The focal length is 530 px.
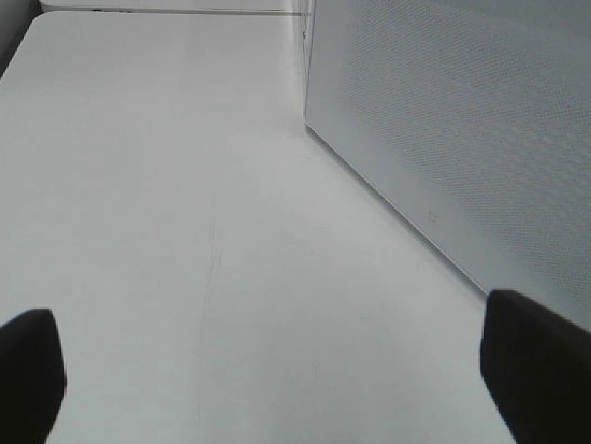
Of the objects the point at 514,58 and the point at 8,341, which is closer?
the point at 8,341

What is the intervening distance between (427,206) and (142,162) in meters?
0.272

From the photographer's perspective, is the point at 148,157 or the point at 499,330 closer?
the point at 499,330

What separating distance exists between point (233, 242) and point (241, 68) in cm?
25.6

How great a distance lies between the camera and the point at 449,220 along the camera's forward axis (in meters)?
0.424

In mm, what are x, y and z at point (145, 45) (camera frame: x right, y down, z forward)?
(-184, -216, 640)

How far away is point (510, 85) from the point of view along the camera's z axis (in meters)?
0.322

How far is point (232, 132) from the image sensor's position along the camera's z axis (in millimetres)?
547

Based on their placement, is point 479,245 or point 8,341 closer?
point 8,341

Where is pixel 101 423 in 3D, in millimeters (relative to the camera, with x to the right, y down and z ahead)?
(-130, 134, 357)

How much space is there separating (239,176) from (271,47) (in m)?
0.223

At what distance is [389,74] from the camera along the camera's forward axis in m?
0.407

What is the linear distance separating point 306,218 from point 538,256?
0.192 m

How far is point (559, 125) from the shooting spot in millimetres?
307

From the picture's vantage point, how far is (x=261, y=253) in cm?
45.1

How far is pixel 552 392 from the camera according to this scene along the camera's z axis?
9.9cm

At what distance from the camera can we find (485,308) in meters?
0.428

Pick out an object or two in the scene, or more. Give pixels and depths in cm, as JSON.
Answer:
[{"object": "microwave door", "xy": [471, 134], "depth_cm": 36.5}]
